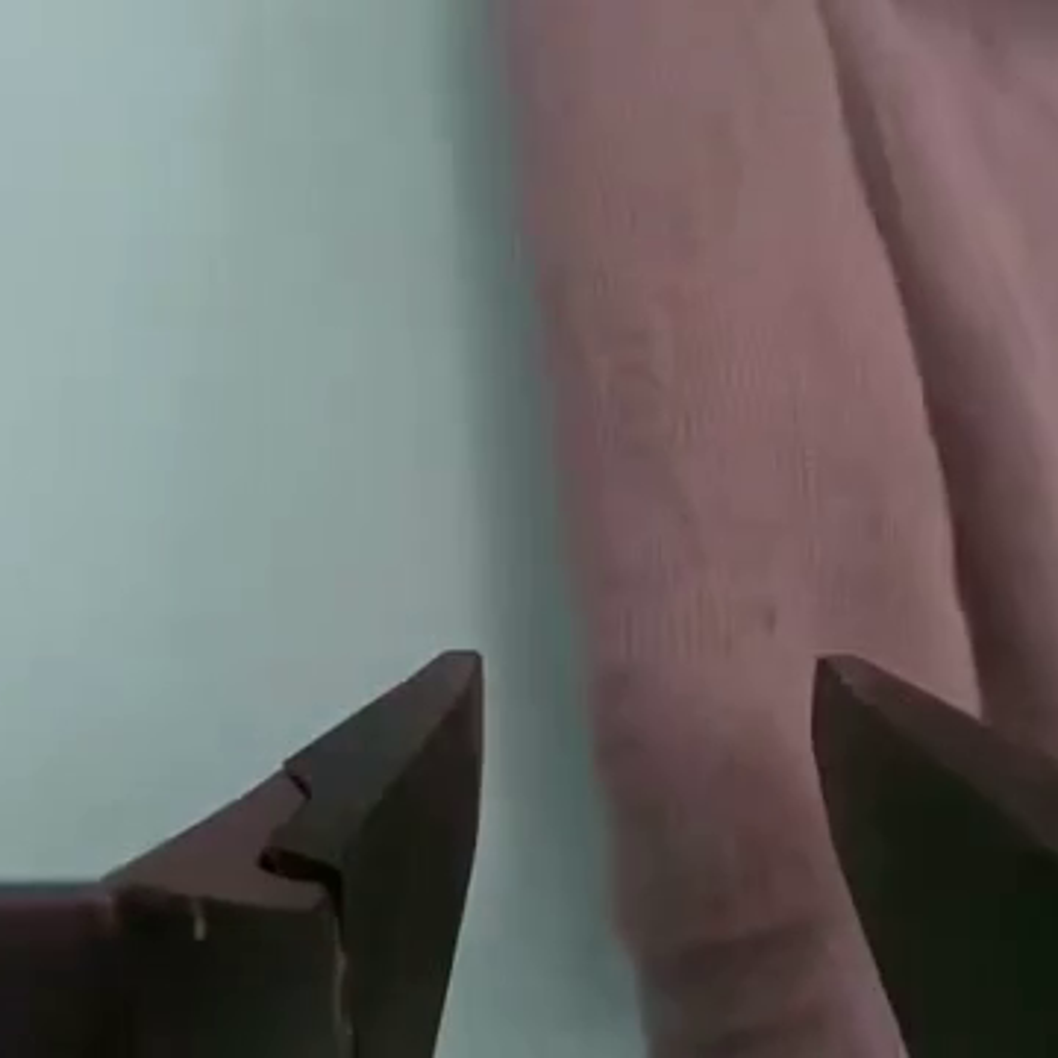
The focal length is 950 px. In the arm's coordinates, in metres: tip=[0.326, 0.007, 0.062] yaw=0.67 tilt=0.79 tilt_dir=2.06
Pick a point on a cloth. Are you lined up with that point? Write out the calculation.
Cloth: at (968, 324)
Going straight down, the gripper lands at: (591, 740)
Error right in the image ≈ 0.064 m
Error up in the image ≈ 0.071 m
Image right, in the arm's axes = (cos(yaw), sin(yaw)) = (cos(0.67), sin(0.67)) = (0.784, 0.621)
Image up, in the arm's axes = (-sin(yaw), cos(yaw)) = (-0.621, 0.784)
Move = error right × image right + error up × image up = 0.064 × (0.784, 0.621) + 0.071 × (-0.621, 0.784) = (0.006, 0.095) m
Target = tip + move = (0.326, 0.007) + (0.006, 0.095) = (0.332, 0.102) m
Distance to move = √(0.006² + 0.095²) = 0.095 m
Lined up (within 0.02 m)? 0.095 ≥ 0.02, so no
